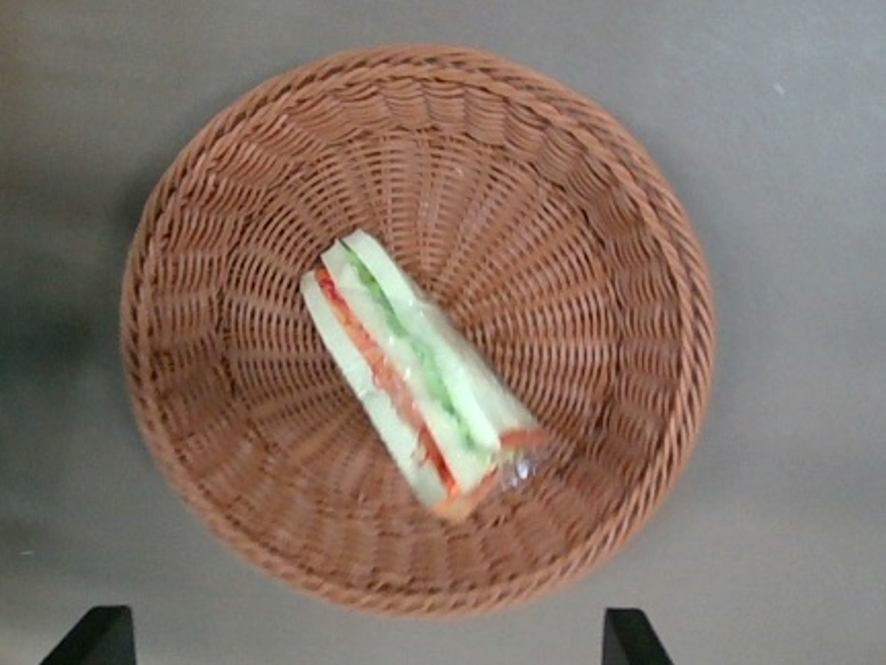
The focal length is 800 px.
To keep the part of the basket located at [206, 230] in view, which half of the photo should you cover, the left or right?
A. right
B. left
A. right
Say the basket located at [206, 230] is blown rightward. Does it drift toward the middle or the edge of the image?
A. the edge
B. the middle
B. the middle
